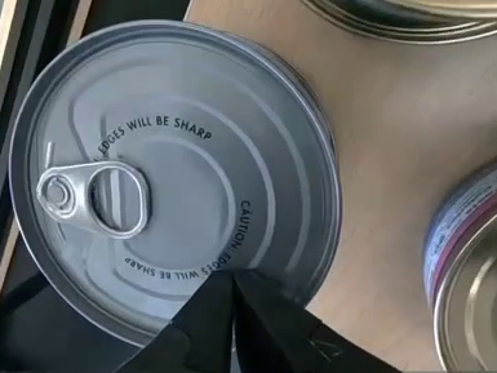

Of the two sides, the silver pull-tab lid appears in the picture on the left.
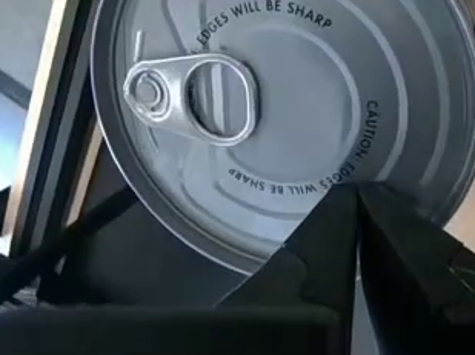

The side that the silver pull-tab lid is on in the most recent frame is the left.
